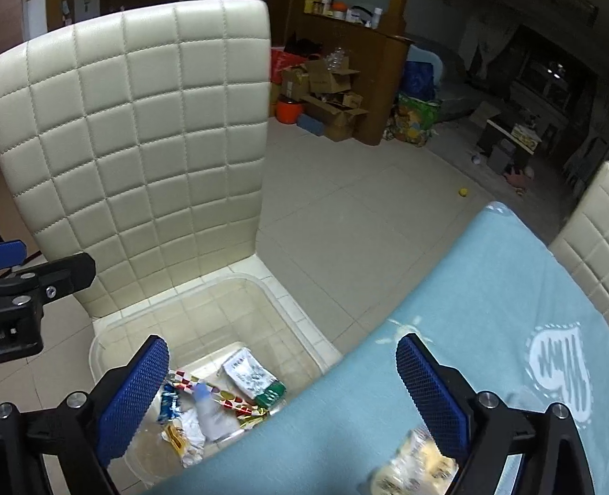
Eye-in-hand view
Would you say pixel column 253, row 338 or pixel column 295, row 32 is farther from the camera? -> Pixel column 295, row 32
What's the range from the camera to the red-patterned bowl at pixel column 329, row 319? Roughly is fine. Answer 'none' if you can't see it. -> none
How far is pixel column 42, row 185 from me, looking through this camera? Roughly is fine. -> Approx. 25cm
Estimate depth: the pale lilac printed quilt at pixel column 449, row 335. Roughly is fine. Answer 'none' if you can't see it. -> none
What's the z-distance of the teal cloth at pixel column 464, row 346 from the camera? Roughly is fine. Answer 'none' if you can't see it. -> Approx. 23cm
